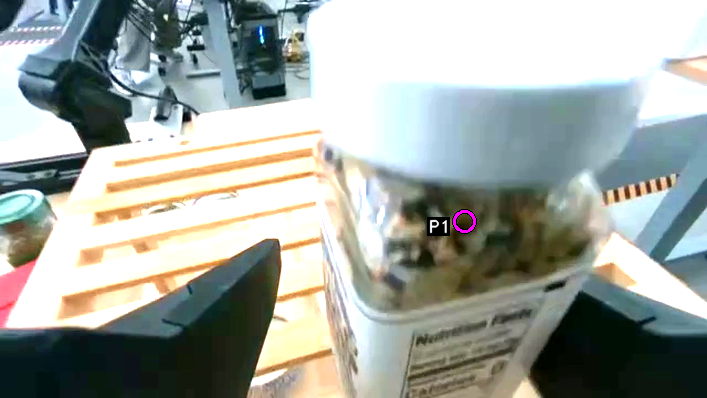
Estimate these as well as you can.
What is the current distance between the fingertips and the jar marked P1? 2.5 inches
